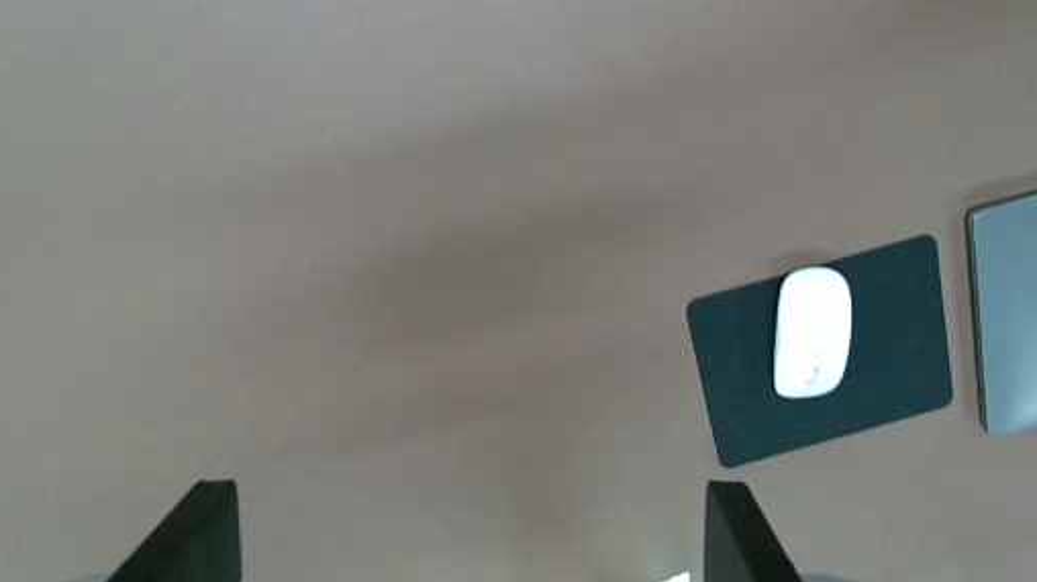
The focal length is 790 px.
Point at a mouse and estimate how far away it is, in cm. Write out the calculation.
Location: (813, 323)
Edges: (776, 331), (850, 331)
Apparent size = 850 - 776 = 74 px
Physical size ~ 5.8 cm
Depth = focal length * physical size / apparent size = 790 * 5.8 / 74 = 61.9 cm
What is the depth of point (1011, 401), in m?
0.664
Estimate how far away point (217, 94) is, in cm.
54.8
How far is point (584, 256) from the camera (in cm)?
60.5
